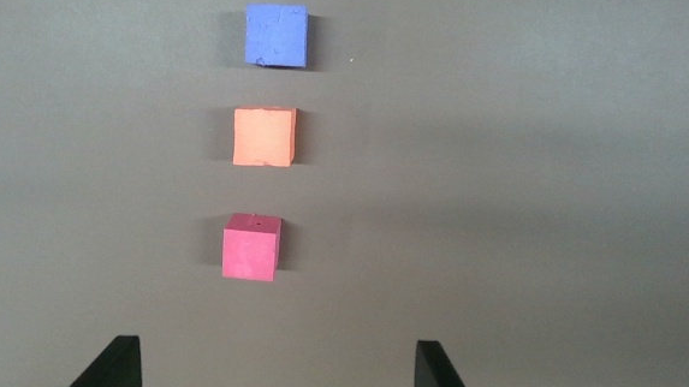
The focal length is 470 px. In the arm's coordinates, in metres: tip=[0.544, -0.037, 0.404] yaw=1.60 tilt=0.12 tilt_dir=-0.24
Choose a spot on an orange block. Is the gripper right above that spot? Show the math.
Orange block: at (265, 130)
Spot straight below the gripper: (310, 172)
Error right in the picture ≈ -0.045 m
Error up in the picture ≈ 0.056 m
Picture right, in the arm's axes = (cos(yaw), sin(yaw)) = (cos(1.60), sin(1.60)) = (-0.029, 1.000)
Picture up, in the arm's axes = (-sin(yaw), cos(yaw)) = (-1.000, -0.029)
Move = error right × picture right + error up × picture up = -0.045 × (-0.029, 1.000) + 0.056 × (-1.000, -0.029) = (-0.055, -0.047) m
New position = tip + move = (0.544, -0.037) + (-0.055, -0.047) = (0.489, -0.084) m
Length of the move = √((-0.055)² + (-0.047)²) = 0.072 m
Lined up (within 0.02 m)? 0.072 ≥ 0.02, so no
